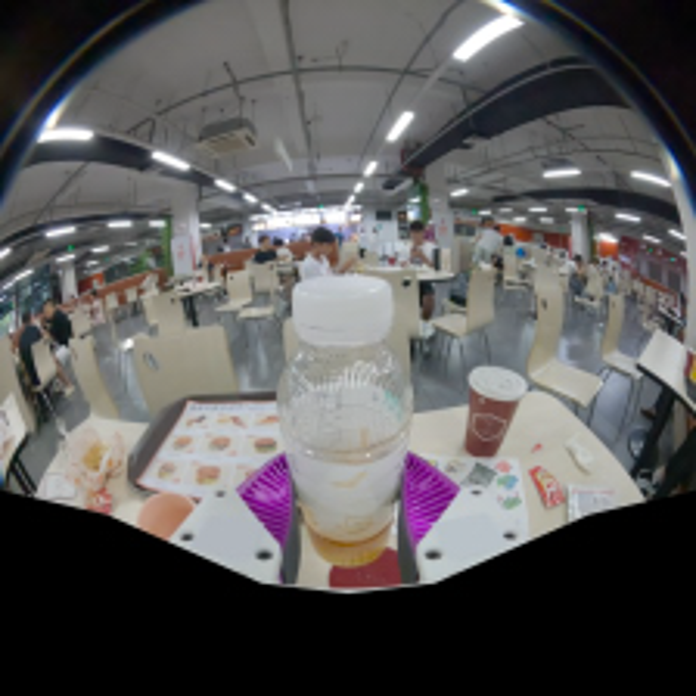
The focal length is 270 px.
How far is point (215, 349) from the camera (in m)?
0.695
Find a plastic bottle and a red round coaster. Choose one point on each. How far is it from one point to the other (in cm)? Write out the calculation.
Plastic bottle: at (343, 399), depth ≈ 8.6 cm
Red round coaster: at (386, 570), depth ≈ 21.7 cm
Difference in the image plane ≈ 23.1 cm
Depth difference = 21.7 − 8.6 = 13.1 cm
Distance = √(difference in the image plane² + depth difference²) = √(23.1² + 13.1²) = 26.6 cm
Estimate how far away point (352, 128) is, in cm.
428.8
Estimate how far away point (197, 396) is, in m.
0.548
